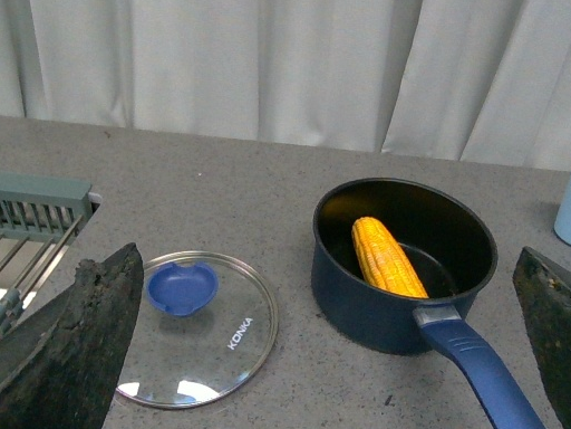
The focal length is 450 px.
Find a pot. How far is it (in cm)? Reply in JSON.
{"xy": [448, 245], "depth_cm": 47.7}
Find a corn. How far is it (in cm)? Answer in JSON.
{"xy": [385, 264], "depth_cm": 41.7}
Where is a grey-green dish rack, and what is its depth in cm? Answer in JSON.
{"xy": [2, 228], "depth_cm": 61.5}
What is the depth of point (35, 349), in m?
0.066
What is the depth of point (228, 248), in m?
0.509
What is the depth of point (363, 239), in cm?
45.9
